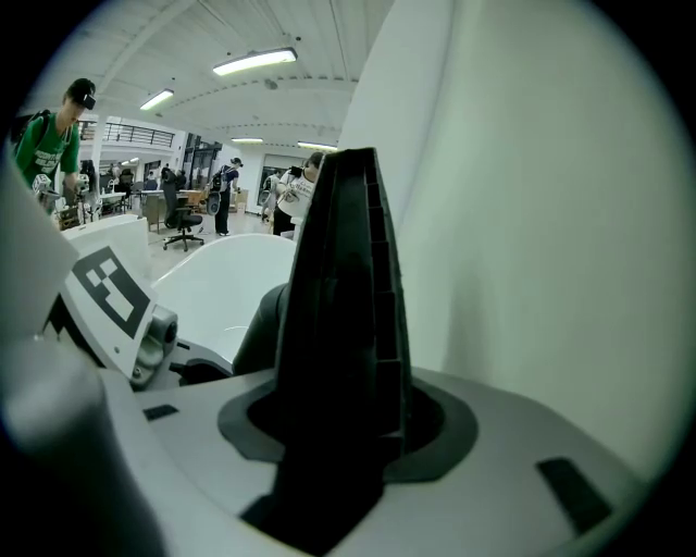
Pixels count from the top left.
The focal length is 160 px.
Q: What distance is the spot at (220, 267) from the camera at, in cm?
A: approximately 80.6 centimeters
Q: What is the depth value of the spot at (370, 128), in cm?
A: approximately 29.3 centimeters
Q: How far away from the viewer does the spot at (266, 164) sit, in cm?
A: approximately 492.0 centimeters
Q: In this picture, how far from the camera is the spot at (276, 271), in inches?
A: approximately 39.0 inches
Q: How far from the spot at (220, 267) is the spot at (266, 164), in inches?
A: approximately 248.7 inches
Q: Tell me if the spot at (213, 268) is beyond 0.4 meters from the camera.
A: yes
